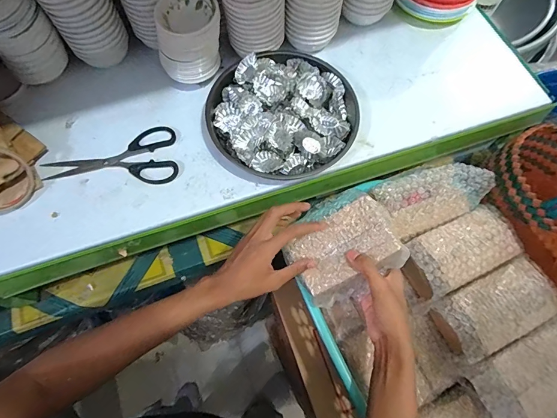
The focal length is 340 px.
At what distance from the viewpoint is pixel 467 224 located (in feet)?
1.656

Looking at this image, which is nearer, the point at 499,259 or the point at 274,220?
the point at 274,220

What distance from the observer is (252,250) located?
43.2 cm

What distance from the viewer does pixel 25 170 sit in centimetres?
44.5

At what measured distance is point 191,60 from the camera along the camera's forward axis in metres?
0.489

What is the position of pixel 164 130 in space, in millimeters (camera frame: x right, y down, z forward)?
(-172, -119, 500)

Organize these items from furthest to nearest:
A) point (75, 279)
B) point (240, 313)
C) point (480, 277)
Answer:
point (240, 313) → point (75, 279) → point (480, 277)

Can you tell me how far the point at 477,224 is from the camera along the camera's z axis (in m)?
0.504

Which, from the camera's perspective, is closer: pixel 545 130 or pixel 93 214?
pixel 93 214

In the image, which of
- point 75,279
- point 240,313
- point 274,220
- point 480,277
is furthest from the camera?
point 240,313

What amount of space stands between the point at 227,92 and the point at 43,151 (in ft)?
0.924

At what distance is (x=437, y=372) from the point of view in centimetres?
51.3

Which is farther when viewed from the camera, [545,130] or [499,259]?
[545,130]

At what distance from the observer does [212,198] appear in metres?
0.470

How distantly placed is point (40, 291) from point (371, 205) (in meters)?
0.533

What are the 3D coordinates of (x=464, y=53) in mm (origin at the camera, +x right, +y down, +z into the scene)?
(314, -264, 588)

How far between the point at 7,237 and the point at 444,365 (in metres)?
0.646

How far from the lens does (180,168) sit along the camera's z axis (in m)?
0.480

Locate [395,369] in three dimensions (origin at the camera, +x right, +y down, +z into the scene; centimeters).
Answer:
(13.5, 18.7, 40.1)

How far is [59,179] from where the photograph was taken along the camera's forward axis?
46.8 centimetres

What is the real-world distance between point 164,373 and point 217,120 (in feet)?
5.006

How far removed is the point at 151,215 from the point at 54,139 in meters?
0.204

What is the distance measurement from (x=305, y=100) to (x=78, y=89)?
362mm
